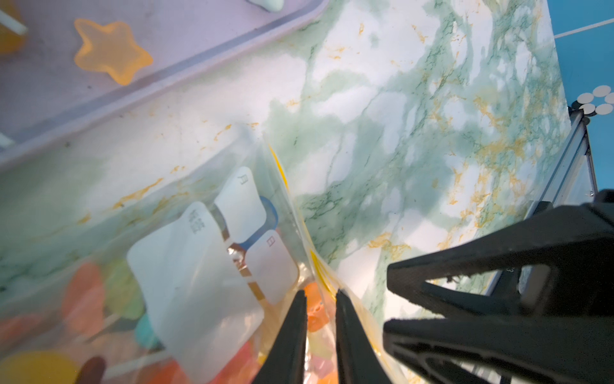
Input: Before grasping the orange star, does the gripper need to go left? Yes or no?
Output: yes
Input: Gripper-frame vertical error to the orange star? Use centimeters.
Output: up 9.1 cm
Input: Give me the side offset to the tray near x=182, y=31, measured from the fingertips. Use centimeters.
Output: left 5.8 cm
Input: Fingertips: closer than 9 cm to the ziploc bag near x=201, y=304? Yes or no?
Output: yes
